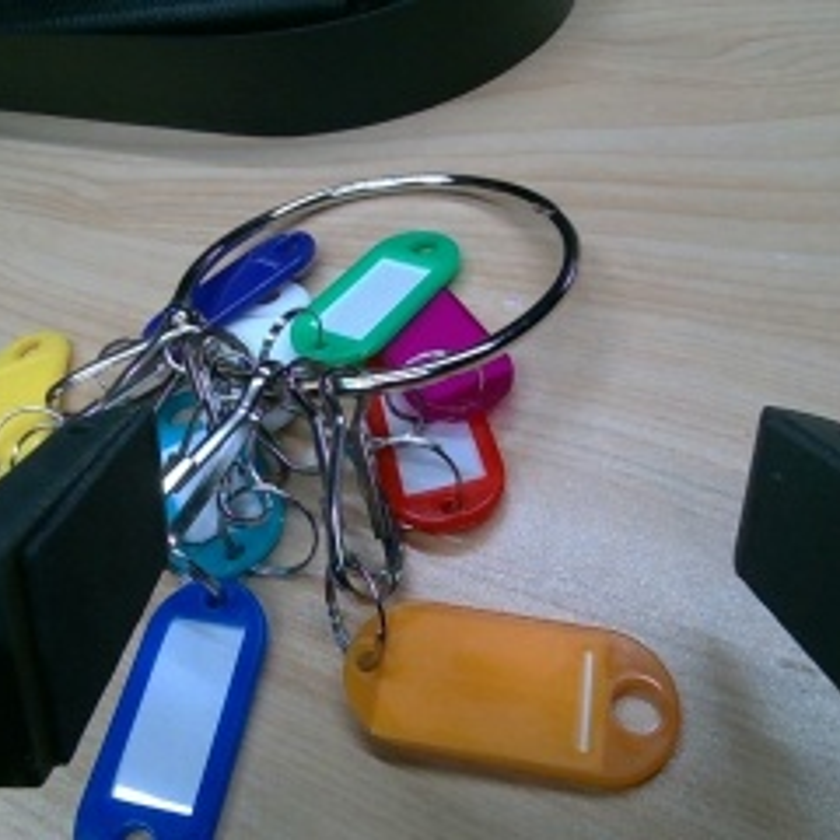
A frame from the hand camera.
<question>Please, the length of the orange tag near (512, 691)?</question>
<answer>The longest side of the orange tag near (512, 691) is approximately 48 mm.</answer>
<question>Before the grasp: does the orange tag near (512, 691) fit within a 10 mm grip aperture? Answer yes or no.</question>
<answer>No</answer>
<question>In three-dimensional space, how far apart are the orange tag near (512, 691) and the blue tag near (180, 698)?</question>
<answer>distance from the orange tag near (512, 691) to the blue tag near (180, 698) is roughly 52 mm</answer>
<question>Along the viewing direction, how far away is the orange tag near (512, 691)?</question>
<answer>The depth of the orange tag near (512, 691) is 108 mm.</answer>
